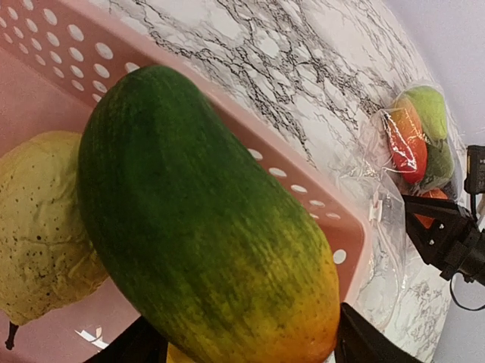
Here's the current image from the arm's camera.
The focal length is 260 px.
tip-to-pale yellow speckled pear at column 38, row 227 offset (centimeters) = 6.6 to the left, 5.0 up and 1.4 back
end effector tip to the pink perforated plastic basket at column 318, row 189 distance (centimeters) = 6.5
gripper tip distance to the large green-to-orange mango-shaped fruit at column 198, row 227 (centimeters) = 5.7
